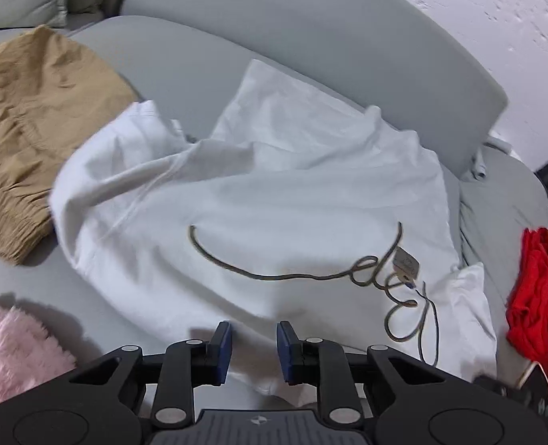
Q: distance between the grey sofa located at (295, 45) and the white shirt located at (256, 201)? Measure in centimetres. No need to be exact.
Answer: 44
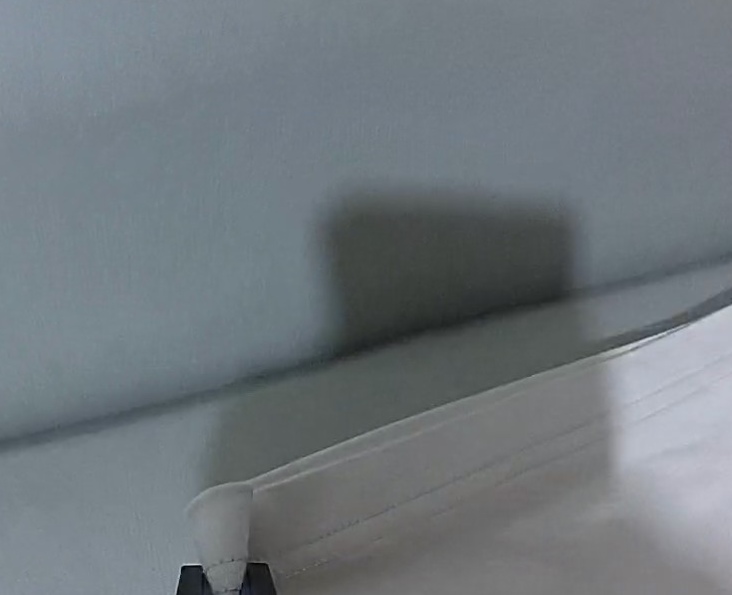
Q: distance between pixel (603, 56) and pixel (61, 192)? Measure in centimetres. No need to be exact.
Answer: 22
